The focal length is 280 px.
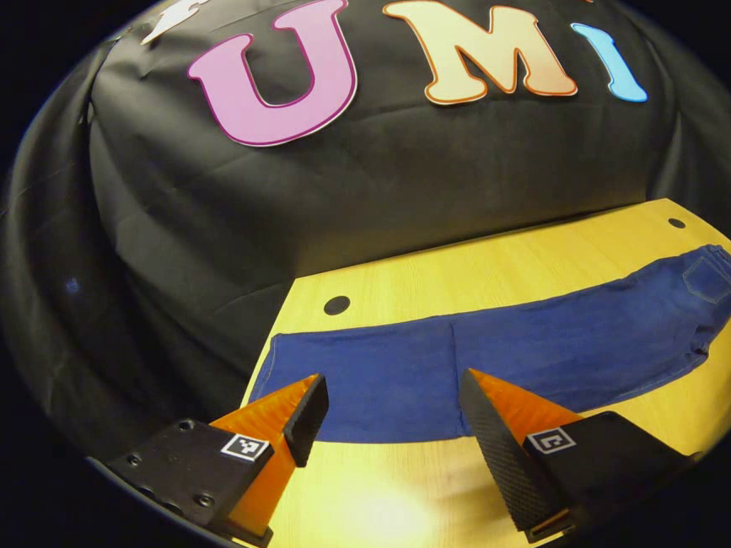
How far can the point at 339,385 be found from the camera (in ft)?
1.125

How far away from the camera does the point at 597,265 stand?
0.329 m

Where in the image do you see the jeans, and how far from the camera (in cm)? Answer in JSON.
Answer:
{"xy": [524, 355], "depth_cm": 27.5}

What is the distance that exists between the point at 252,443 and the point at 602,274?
0.489m

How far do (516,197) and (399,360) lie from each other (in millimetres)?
390

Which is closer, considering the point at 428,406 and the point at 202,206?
the point at 428,406

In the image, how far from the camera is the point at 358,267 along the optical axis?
0.586 meters

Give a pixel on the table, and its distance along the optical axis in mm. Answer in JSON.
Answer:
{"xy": [491, 274], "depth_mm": 429}

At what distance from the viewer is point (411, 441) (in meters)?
0.241

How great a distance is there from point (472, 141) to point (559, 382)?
0.417 m

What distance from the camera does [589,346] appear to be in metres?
0.231

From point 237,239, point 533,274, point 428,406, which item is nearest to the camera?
point 428,406

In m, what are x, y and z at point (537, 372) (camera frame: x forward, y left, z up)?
(0.242, -0.192, -0.130)

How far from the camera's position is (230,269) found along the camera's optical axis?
59.2 cm

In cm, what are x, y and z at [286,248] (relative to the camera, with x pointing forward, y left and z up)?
(55.7, 17.0, 6.1)

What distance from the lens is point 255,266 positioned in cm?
59.0

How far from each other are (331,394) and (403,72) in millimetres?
544

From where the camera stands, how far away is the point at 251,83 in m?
0.309

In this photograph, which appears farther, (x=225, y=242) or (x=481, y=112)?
(x=225, y=242)
